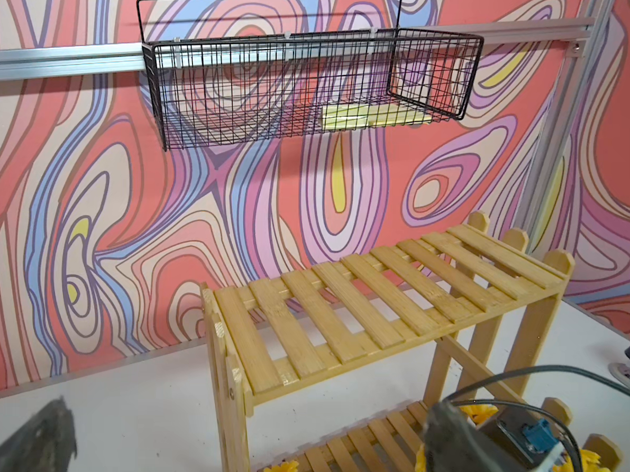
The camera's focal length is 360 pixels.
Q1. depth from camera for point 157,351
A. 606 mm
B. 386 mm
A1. A.

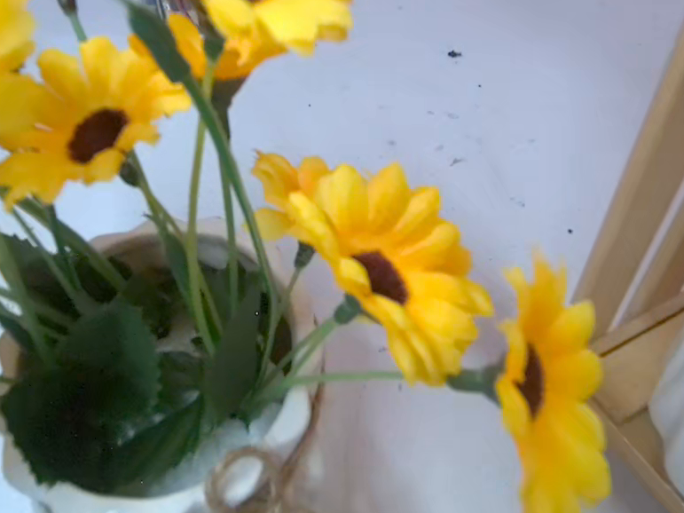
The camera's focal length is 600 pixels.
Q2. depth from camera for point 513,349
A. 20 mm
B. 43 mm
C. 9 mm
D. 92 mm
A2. D.

